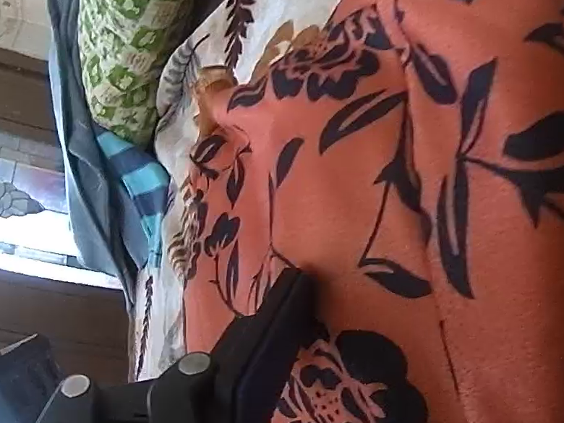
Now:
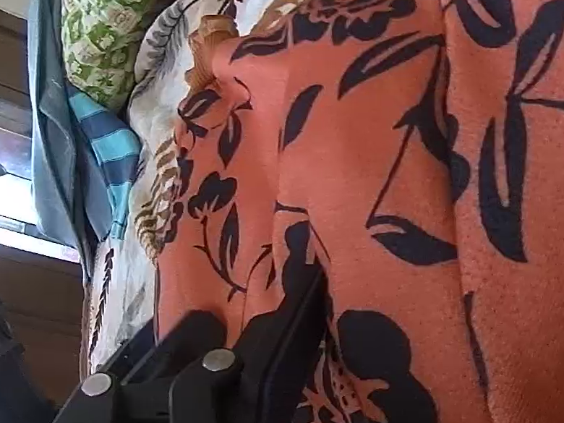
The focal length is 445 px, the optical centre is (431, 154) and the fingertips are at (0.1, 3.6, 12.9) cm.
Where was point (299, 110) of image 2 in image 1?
[285, 161]
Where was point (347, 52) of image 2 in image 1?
[323, 109]
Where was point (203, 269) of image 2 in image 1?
[215, 300]
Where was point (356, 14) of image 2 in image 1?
[327, 72]
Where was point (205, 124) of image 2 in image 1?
[216, 167]
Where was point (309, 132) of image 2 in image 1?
[294, 182]
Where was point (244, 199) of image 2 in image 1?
[244, 236]
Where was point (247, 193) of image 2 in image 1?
[247, 231]
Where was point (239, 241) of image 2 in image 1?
[239, 274]
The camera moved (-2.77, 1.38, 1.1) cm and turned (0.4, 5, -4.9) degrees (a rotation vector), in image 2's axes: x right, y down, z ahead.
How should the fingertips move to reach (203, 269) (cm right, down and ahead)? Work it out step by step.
In image 1: (215, 300)
Lens distortion: too large to triangulate
Estimated depth ≈ 16.3 cm
Right of the camera ≈ -9.5 cm
Down from the camera ≈ 4.8 cm
Offset = (right, down, depth) − fingertips = (-9.5, 4.8, 16.3) − (0.1, 3.6, 12.9) = (-9.6, 1.2, 3.4) cm
Between the fingers? no
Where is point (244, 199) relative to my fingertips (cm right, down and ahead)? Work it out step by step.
In image 1: (244, 236)
Lens distortion: too large to triangulate
Estimated depth ≈ 16.3 cm
Right of the camera ≈ -7.3 cm
Down from the camera ≈ 1.7 cm
Offset = (right, down, depth) − fingertips = (-7.3, 1.7, 16.3) − (0.1, 3.6, 12.9) = (-7.4, -1.9, 3.4) cm
Between the fingers? no
